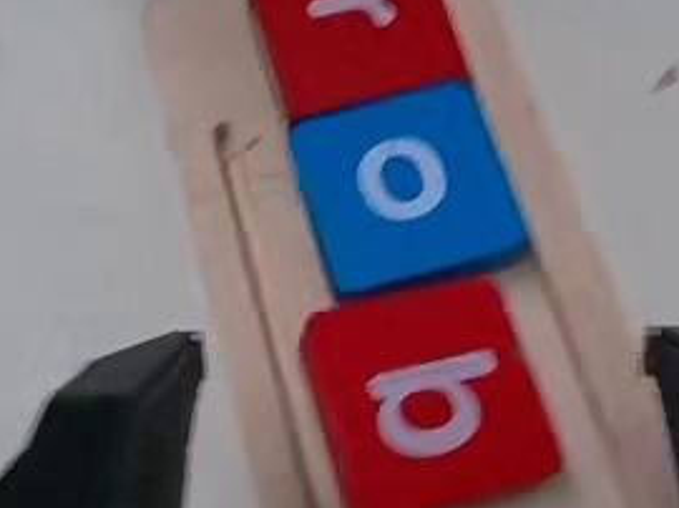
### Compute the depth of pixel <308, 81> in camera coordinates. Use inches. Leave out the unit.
6.7

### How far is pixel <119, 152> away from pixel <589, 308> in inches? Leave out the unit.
3.4

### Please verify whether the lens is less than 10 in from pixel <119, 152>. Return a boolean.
true

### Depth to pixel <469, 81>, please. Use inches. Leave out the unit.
6.7

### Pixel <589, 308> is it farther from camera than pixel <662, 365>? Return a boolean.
true

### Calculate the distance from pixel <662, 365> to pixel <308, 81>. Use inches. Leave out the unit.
3.3

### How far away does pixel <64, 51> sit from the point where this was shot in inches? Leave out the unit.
7.4

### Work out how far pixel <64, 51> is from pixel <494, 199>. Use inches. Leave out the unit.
3.4

